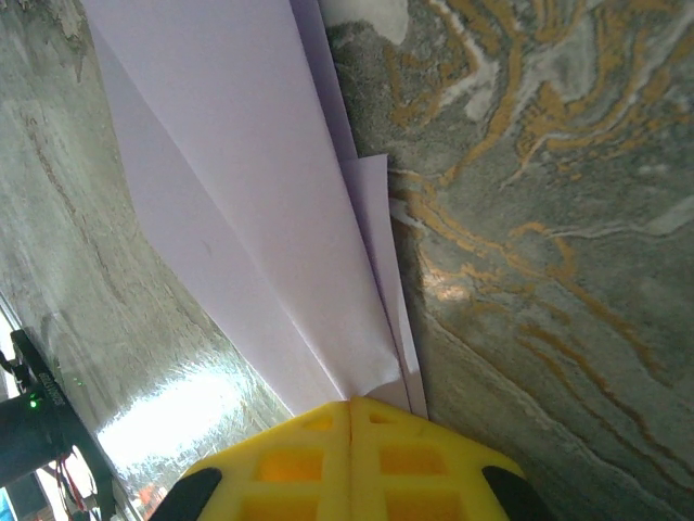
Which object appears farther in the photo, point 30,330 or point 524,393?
point 30,330

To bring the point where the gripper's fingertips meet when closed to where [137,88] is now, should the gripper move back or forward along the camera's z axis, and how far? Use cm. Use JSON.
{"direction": "forward", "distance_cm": 2.6}

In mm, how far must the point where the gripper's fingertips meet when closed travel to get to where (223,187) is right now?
61

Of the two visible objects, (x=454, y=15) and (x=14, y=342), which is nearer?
(x=454, y=15)

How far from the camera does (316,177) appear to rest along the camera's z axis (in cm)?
7.8

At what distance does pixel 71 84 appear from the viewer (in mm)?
161

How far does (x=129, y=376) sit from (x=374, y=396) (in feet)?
0.54

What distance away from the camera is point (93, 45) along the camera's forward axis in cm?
13.8

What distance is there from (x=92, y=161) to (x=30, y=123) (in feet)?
0.26

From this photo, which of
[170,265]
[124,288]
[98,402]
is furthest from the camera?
[98,402]

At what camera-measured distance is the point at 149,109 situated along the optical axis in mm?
117

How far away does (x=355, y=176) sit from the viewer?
0.07 meters

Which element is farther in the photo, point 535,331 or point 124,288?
point 124,288

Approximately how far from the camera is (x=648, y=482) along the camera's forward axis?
5.7cm

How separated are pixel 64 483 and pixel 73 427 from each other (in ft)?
0.29

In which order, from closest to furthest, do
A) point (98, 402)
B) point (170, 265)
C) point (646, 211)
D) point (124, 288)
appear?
point (646, 211) < point (170, 265) < point (124, 288) < point (98, 402)

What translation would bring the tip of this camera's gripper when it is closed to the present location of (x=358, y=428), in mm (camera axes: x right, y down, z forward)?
(1, -5, -17)

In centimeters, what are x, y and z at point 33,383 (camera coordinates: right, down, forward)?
(-27.8, 10.8, 36.9)

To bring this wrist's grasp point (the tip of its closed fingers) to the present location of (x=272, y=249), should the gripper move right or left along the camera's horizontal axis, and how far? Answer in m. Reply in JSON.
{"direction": "left", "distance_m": 0.018}

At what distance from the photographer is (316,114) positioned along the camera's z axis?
0.245 feet

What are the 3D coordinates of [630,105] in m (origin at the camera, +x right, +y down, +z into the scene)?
(0.032, -0.018, 0.048)

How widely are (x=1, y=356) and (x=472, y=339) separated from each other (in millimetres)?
518

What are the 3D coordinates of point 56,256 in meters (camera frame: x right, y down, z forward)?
(-0.168, -0.002, 0.242)

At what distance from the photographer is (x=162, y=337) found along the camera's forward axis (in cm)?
16.3

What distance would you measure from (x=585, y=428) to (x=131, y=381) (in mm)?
202

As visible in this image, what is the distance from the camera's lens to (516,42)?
2.13 inches

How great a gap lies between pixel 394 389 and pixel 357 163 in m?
0.04
